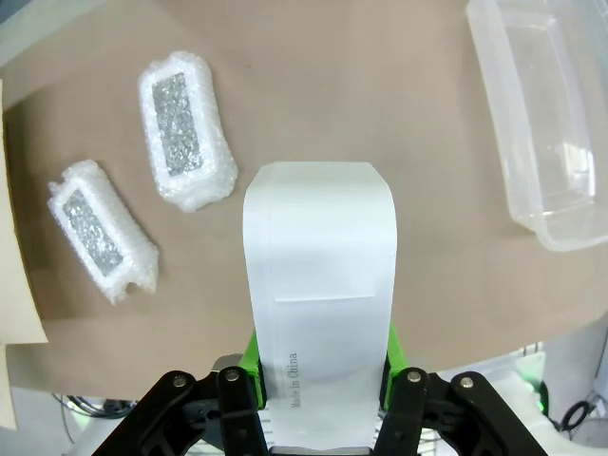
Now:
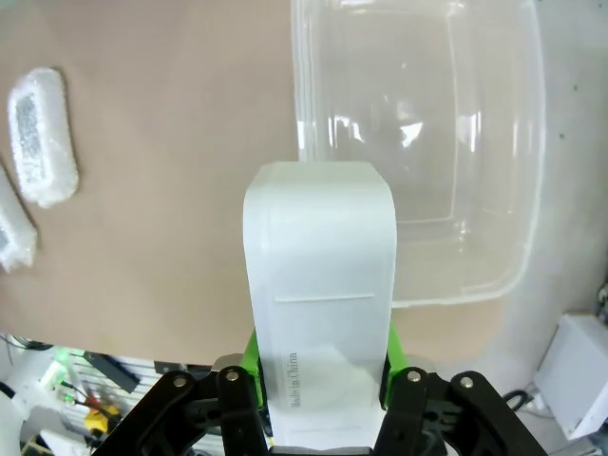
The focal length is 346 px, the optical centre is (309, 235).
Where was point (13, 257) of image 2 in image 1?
[127, 281]
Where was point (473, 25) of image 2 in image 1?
[563, 35]
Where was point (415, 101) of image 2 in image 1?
[543, 93]
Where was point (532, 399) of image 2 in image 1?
[594, 407]
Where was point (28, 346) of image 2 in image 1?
[96, 414]
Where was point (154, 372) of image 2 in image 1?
hidden
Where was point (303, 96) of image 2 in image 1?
[511, 72]
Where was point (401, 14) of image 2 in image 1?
[519, 27]
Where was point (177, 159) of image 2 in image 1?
[360, 149]
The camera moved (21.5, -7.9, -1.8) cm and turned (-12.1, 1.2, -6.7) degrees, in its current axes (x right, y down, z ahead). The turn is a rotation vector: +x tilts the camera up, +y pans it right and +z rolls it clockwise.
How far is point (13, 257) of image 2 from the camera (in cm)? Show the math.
Same point in image 1: (127, 281)
Lens distortion: too large to triangulate
Depth by eye ≈ 37.0 cm
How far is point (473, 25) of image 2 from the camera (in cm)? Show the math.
Same point in image 1: (563, 35)
Lens distortion: too large to triangulate
Depth by eye ≈ 30.1 cm
